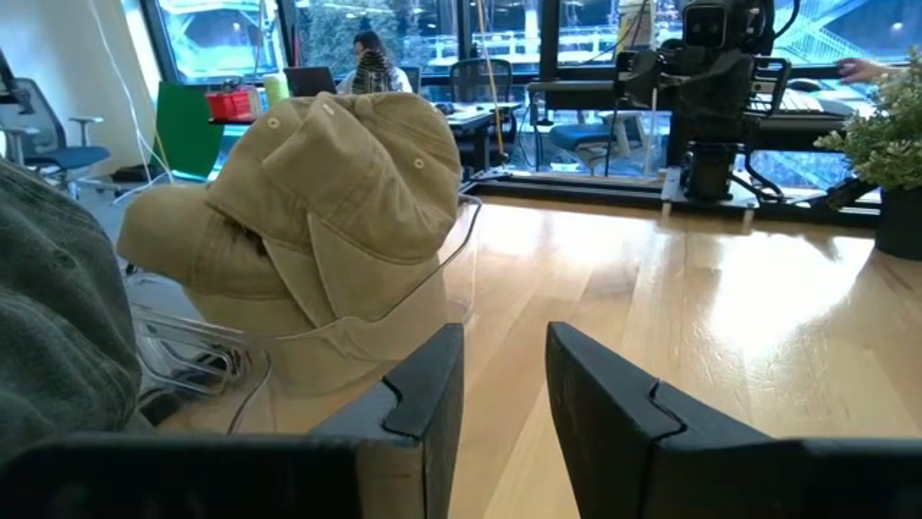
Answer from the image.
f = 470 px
Compute the lateral displacement of the tan hat seen at (324, 188) from the center of the fingertips.
a: right by 10.1 cm
b: left by 10.1 cm
-> b: left by 10.1 cm
Looking down the gripper's axis, how far ahead of the tips is the tan hat seen at (324, 188)?
a: 20.1 cm
b: 28.2 cm
-> a: 20.1 cm
